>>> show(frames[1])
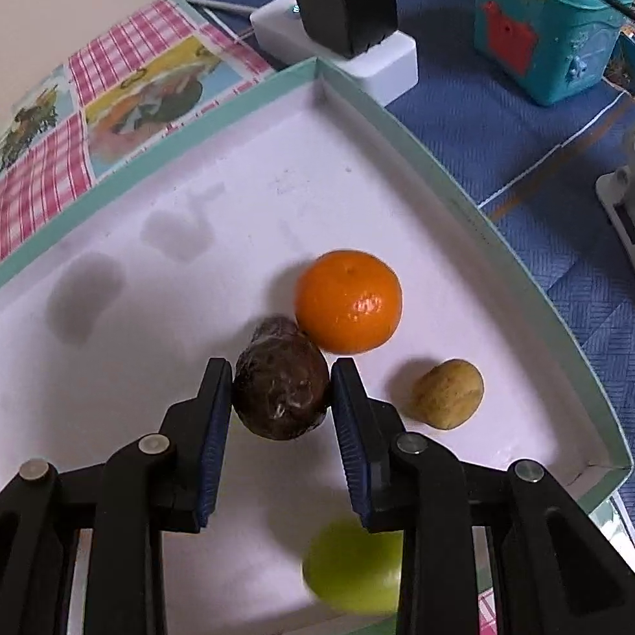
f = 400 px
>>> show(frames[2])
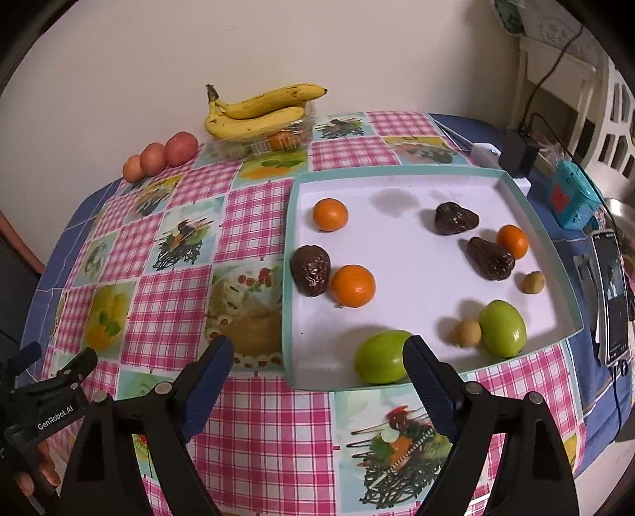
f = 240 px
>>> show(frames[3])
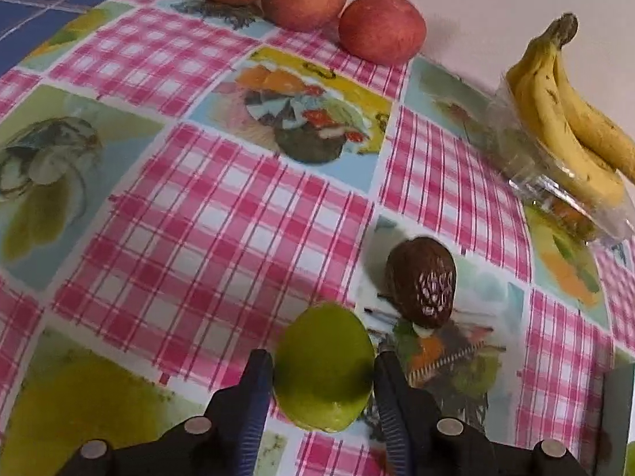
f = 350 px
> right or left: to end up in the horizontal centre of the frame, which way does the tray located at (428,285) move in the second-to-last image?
left
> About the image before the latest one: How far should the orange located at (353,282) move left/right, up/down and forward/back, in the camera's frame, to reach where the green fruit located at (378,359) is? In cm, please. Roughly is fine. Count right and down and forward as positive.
[+1, +5, -3]
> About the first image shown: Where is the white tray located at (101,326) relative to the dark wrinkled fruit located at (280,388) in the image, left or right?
left
